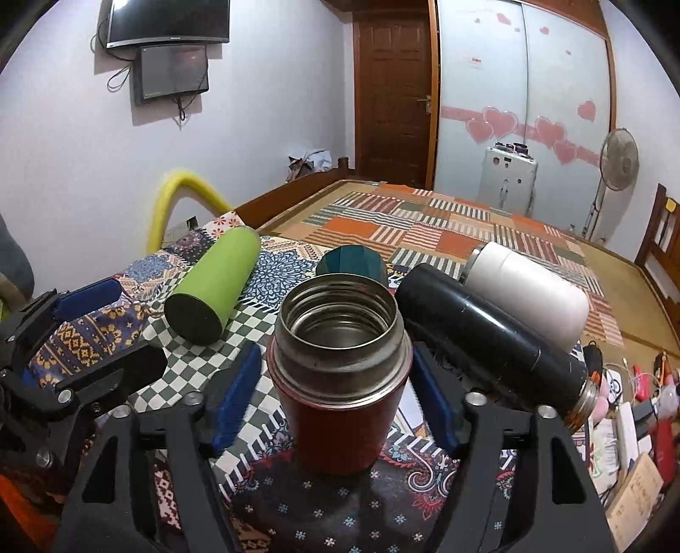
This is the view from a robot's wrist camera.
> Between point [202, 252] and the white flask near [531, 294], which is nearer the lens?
the white flask near [531, 294]
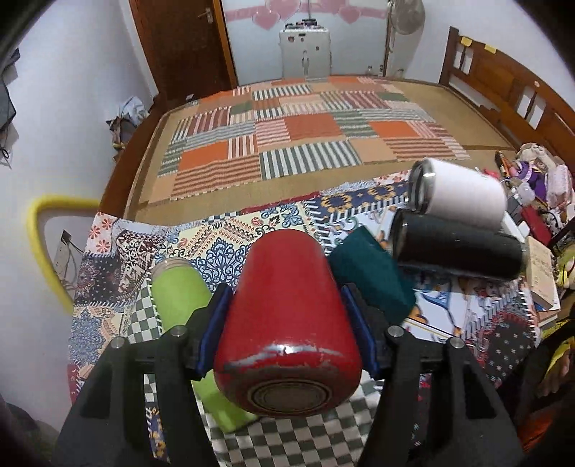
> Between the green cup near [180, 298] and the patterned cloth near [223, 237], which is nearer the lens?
the green cup
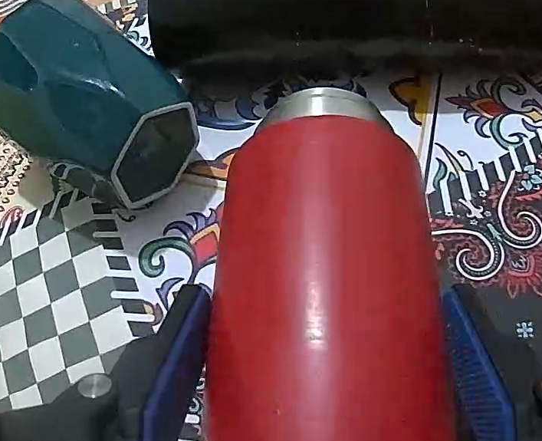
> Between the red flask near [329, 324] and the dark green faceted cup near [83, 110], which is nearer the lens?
the red flask
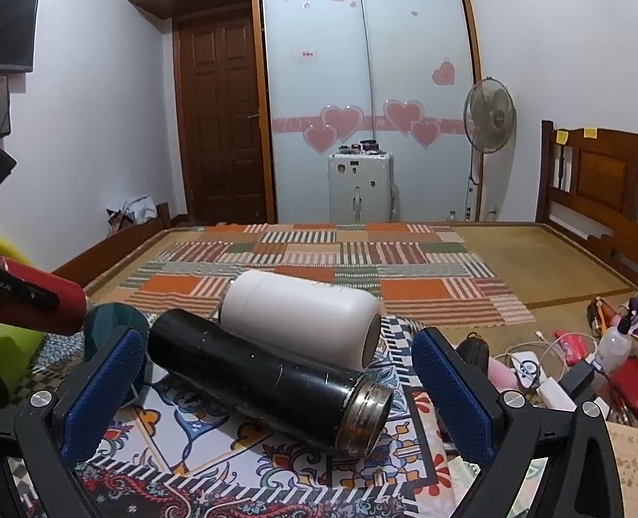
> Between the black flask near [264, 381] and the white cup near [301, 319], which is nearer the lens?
the black flask
